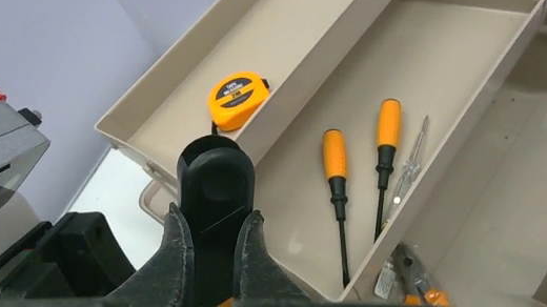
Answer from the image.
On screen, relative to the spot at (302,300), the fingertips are higher.
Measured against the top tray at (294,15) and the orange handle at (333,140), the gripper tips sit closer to the orange handle.
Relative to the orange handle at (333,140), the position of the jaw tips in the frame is lower.
